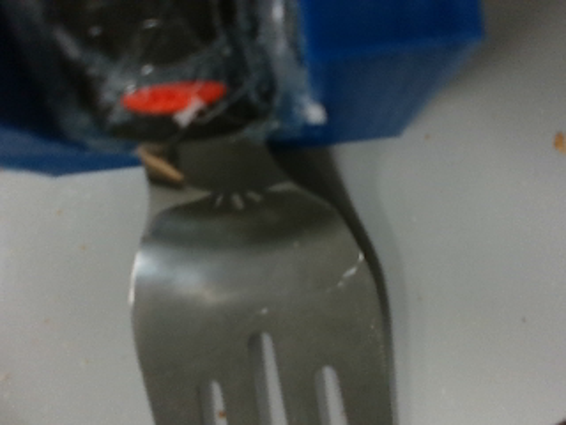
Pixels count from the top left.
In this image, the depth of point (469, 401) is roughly 0.099 meters.
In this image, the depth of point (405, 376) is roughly 0.098 meters.
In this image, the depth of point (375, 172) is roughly 0.088 meters.
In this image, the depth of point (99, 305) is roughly 0.095 meters.
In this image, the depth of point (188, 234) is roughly 0.085 meters.
